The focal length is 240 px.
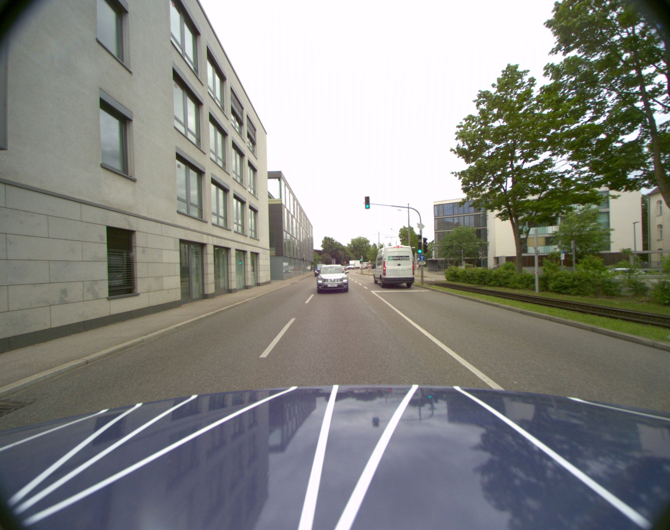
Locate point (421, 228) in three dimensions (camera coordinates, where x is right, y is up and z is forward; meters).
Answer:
(6.11, 2.79, 16.94)

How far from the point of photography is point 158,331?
6385 mm

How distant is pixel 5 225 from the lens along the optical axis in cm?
455

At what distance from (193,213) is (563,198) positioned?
61.6 feet

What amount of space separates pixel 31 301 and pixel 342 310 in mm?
7684

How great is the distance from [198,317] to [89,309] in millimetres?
2692

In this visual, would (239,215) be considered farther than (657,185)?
Yes

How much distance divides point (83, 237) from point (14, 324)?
7.52 feet

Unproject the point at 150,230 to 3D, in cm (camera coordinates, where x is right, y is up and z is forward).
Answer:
(-642, 127, 814)

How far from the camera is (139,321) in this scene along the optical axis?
754 cm

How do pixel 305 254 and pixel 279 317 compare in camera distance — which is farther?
pixel 305 254

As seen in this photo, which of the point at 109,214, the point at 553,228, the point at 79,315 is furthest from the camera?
the point at 553,228

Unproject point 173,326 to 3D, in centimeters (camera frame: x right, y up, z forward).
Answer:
(-480, -172, 692)

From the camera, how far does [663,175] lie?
8.56 metres

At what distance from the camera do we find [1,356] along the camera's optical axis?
443cm

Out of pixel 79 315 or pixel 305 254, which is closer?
pixel 79 315

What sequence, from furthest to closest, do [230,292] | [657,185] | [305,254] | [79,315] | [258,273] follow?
[305,254], [258,273], [230,292], [657,185], [79,315]

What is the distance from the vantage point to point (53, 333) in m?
5.29

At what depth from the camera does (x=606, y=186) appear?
957 cm

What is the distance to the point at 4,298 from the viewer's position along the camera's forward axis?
4.51 metres

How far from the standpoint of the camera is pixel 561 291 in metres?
10.7

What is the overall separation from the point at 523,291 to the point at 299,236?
33.8 m

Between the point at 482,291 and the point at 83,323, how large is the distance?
17.0 meters
